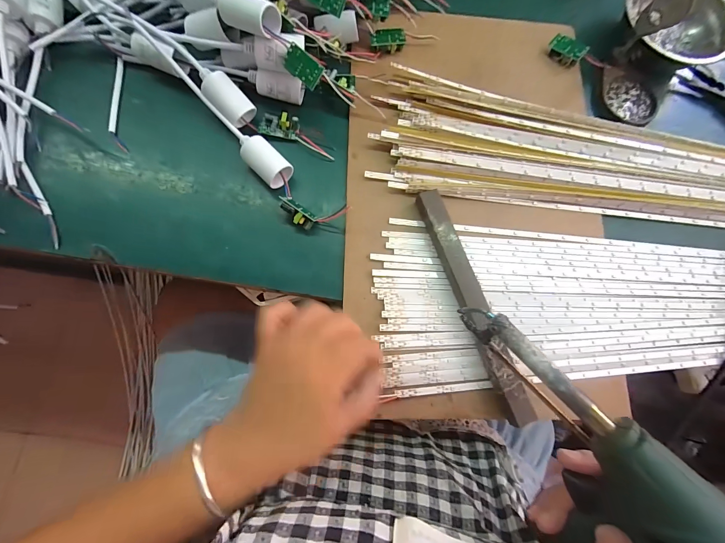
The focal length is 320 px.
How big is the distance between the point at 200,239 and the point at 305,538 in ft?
0.802

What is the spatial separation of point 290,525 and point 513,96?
16.97 inches

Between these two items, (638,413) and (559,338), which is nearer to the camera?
(559,338)

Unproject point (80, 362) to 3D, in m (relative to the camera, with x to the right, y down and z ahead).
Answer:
(-0.943, 0.305, 1.068)

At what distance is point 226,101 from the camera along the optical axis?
0.971ft

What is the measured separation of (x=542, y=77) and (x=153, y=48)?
0.403 m

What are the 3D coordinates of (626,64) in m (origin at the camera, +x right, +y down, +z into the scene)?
(0.297, -0.232, 0.359)

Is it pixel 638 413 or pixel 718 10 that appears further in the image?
pixel 638 413

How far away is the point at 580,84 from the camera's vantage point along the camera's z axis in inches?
14.27

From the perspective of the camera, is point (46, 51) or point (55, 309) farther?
point (55, 309)

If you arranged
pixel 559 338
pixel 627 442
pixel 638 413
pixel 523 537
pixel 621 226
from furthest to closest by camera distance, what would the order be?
pixel 638 413, pixel 621 226, pixel 559 338, pixel 523 537, pixel 627 442

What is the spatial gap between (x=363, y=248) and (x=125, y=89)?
0.288 m

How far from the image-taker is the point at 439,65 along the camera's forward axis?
0.352 m

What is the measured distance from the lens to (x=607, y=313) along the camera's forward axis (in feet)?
1.008

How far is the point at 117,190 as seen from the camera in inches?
11.77

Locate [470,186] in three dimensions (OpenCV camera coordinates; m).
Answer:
(0.107, -0.084, 0.316)

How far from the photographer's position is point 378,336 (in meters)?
0.286

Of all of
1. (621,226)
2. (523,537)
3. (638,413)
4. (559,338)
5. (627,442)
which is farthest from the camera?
(638,413)

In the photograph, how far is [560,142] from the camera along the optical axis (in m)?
0.331

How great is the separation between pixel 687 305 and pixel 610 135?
18.7 centimetres

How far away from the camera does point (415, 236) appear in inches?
12.19

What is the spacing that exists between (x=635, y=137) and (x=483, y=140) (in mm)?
166

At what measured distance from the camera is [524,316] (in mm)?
301
